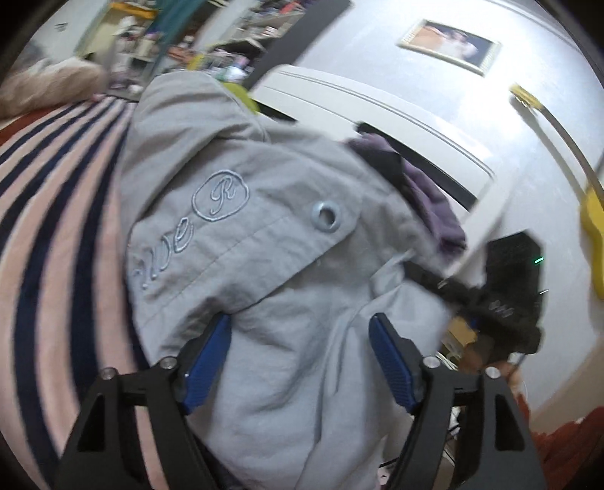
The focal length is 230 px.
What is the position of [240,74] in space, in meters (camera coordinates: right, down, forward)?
(-0.423, -1.265, 1.220)

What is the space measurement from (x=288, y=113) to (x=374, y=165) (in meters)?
0.857

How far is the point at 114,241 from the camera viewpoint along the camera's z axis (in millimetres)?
228

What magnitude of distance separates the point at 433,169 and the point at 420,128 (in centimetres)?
18.2

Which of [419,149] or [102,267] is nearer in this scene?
[102,267]

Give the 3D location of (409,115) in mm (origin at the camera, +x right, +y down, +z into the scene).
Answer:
(416, -533, 696)

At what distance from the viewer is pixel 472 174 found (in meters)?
0.560

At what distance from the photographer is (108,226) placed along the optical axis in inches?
8.91

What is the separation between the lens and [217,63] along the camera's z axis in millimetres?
1479

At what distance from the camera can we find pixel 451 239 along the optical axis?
52.1cm

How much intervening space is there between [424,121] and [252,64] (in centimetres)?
164.2

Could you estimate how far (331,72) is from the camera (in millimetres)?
1065

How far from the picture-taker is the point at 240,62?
146.5 centimetres

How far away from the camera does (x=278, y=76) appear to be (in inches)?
44.67

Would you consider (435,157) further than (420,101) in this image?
No

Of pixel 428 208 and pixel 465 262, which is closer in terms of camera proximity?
pixel 428 208

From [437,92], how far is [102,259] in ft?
4.066
